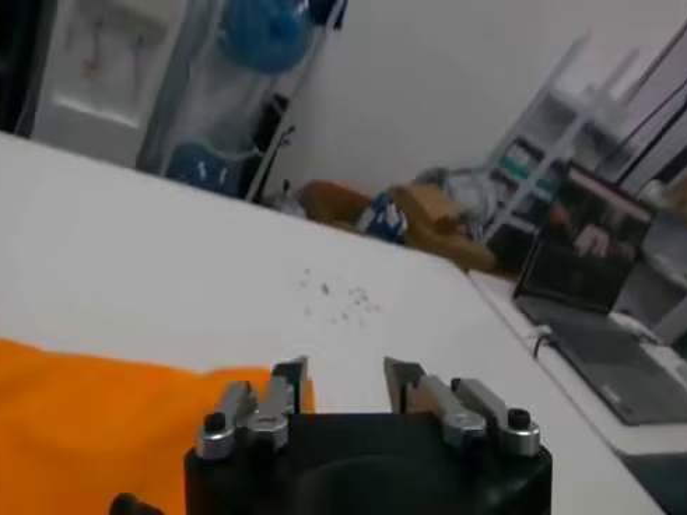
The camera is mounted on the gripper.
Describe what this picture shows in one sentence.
A black two-fingered gripper is held over a white table with a bright cloth at the left and some small scattered bits, while an open laptop, shelving and assorted items stand in the background.
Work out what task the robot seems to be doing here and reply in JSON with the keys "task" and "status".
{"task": "possibly wiping or clearing small crumb-like bits off a white table with a cloth", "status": "bits still on the table, gripper holding nothing visible"}
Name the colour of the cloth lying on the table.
Bright orange
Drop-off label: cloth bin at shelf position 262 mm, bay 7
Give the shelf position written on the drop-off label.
262 mm
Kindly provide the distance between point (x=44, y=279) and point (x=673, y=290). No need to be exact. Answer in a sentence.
The distance is about 9 ft.
